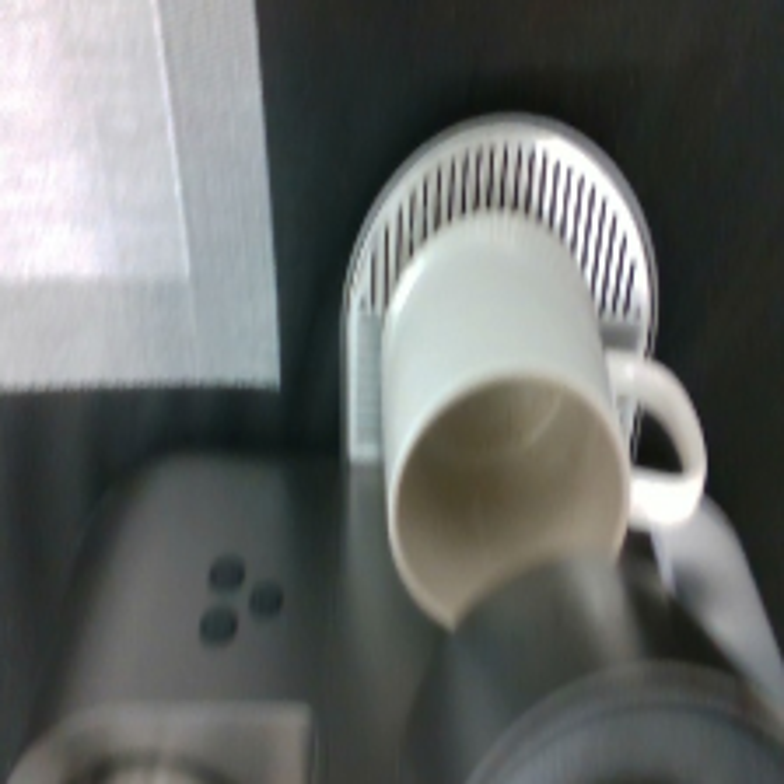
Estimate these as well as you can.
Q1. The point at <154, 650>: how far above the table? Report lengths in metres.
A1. 0.110 metres

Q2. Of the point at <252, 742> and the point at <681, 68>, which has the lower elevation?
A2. The point at <681, 68>

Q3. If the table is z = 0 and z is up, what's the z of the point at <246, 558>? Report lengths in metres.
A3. 0.069 metres

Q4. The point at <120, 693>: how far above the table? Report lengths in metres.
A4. 0.125 metres

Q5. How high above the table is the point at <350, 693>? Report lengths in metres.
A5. 0.124 metres

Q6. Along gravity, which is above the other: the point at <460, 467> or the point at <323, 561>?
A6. The point at <323, 561>

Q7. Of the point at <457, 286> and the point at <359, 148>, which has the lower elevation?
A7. The point at <359, 148>

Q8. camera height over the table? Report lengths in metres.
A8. 0.371 metres

